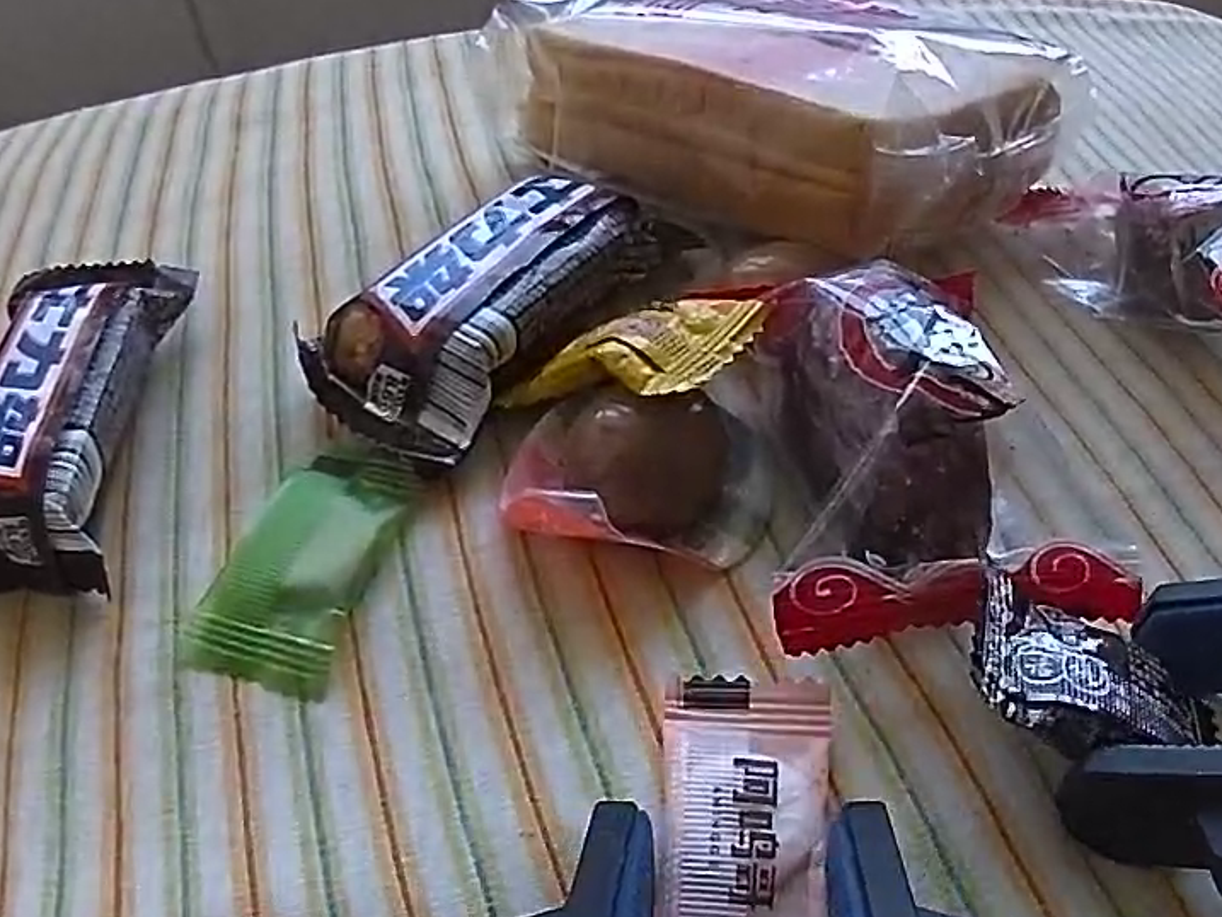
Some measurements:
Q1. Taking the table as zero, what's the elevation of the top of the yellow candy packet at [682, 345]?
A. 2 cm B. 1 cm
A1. A

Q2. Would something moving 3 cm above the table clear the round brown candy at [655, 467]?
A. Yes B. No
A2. A

